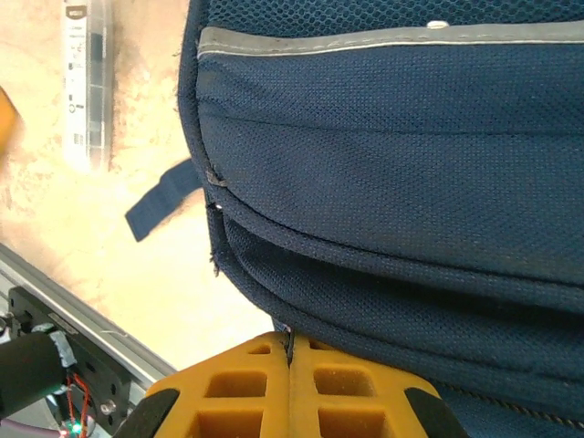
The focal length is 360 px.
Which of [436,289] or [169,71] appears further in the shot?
[169,71]

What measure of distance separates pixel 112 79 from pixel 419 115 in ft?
0.850

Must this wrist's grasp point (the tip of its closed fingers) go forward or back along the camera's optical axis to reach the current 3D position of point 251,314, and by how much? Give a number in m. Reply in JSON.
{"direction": "forward", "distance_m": 0.141}

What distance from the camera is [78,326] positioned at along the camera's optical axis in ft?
1.110

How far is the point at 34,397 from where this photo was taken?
1.032 ft

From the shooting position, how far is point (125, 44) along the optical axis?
25.8 cm

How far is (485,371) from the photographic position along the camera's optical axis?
7.3cm

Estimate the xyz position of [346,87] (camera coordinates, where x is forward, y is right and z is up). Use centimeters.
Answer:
(8.9, 1.4, 3.2)

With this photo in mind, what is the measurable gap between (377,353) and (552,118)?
0.063 meters

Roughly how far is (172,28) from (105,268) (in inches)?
8.01

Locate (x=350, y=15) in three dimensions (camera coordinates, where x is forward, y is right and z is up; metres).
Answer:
(0.095, 0.016, 0.054)

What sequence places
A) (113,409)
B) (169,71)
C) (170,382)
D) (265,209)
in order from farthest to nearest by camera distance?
(113,409), (169,71), (265,209), (170,382)

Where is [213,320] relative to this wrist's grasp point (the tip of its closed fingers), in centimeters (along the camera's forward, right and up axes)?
(15.9, -5.4, -3.9)

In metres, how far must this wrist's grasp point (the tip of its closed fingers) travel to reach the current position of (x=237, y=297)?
0.150

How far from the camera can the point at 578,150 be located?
2.96 inches

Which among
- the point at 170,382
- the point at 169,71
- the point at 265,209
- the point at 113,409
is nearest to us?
the point at 170,382

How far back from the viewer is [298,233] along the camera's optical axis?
0.289 feet

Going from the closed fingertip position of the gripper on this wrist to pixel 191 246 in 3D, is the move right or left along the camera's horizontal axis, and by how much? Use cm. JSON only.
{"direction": "left", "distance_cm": 7.0}

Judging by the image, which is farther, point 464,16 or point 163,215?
point 163,215

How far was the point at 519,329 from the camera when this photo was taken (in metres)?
0.074

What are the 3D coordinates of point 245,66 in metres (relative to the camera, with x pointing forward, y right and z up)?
(0.099, -0.012, 0.042)

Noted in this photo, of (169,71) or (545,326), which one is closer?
(545,326)

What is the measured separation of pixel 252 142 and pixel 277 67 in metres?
0.021

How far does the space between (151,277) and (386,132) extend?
24.3cm

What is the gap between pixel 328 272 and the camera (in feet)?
0.294

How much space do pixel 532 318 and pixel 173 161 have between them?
227mm

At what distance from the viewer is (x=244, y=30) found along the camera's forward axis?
0.104 m
